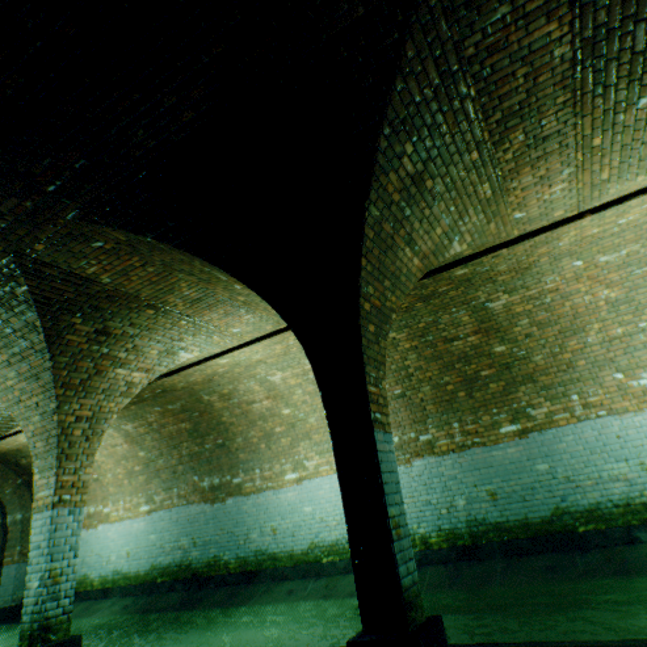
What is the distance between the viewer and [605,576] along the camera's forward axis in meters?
6.03

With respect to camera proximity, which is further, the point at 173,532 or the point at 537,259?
the point at 173,532

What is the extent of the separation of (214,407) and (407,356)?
5.10 meters

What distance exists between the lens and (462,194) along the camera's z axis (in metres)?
4.80

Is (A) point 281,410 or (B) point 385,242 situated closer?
(B) point 385,242

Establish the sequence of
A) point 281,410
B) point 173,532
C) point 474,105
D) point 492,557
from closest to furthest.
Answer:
1. point 474,105
2. point 492,557
3. point 281,410
4. point 173,532

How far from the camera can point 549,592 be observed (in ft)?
19.7

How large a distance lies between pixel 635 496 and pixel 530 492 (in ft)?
5.10

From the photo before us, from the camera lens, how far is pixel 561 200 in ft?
17.6

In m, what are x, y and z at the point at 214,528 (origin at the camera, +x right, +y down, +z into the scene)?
(-2.68, 5.06, 10.76)

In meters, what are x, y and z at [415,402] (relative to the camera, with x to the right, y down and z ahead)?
(1.94, 1.63, 8.77)

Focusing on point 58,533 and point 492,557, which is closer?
point 58,533

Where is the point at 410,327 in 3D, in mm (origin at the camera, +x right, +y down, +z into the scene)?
(1712, 61, 8176)

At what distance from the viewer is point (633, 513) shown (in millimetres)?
6632

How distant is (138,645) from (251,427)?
448cm

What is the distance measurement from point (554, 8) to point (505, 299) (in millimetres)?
5046

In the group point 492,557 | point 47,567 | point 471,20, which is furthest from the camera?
point 492,557

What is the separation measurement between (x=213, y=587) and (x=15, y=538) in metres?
8.24

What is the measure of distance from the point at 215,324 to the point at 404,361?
3847 mm

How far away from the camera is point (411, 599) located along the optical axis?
3588 mm

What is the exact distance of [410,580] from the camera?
3674 mm

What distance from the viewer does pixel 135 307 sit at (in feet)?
20.7

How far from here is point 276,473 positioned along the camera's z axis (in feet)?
33.5
